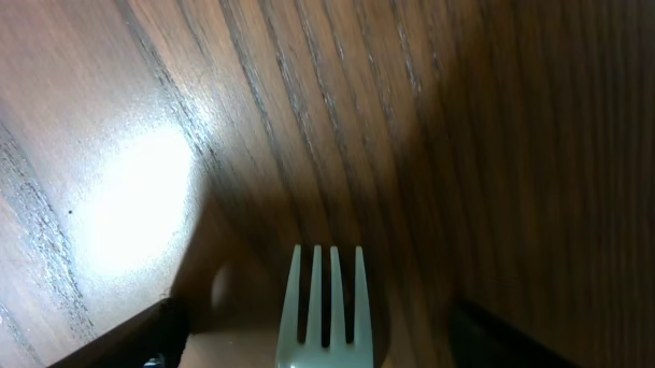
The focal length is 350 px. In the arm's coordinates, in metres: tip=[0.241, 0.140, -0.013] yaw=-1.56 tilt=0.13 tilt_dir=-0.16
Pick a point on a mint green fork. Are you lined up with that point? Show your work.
Mint green fork: at (312, 366)
Where the gripper would land: (309, 317)
Gap right in the picture ≈ 0.000 m
Gap up in the picture ≈ -0.006 m
Picture right, in the arm's axes = (cos(yaw), sin(yaw)) = (cos(-1.56), sin(-1.56)) = (0.011, -1.000)
Picture up, in the arm's axes = (-sin(yaw), cos(yaw)) = (1.000, 0.011)
Move = gap right × picture right + gap up × picture up = 0.000 × (0.011, -1.000) + (-0.006) × (1.000, 0.011) = (-0.006, 0.000) m
Goal = tip + move = (0.241, 0.140) + (-0.006, 0.000) = (0.235, 0.140) m
Length of the move = √((-0.006)² + 0.000²) = 0.006 m
Lined up (within 0.02 m)? 0.006 < 0.02, so yes
